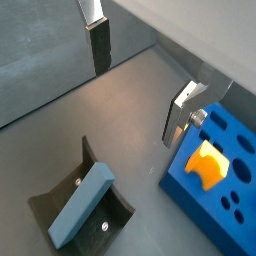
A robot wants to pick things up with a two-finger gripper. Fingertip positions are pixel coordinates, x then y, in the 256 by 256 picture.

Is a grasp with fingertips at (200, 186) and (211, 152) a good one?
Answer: Yes

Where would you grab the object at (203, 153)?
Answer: [[193, 144], [215, 195]]

